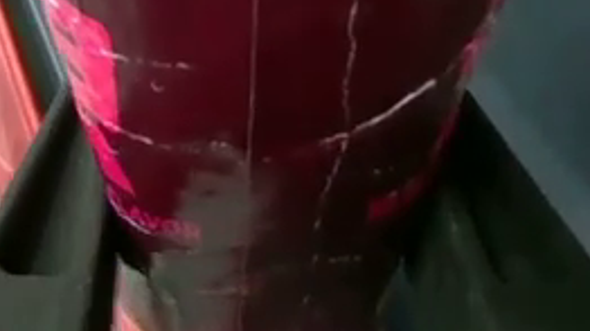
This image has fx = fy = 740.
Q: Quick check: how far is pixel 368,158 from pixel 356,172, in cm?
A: 0.2 cm
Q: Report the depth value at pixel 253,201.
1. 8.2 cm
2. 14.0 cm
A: 1
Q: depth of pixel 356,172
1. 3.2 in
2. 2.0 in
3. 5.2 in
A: 1
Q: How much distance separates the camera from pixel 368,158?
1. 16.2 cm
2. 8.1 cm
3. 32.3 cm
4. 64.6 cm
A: 2
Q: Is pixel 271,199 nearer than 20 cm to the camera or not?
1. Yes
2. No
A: 1
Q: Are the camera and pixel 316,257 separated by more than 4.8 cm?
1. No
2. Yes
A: 2
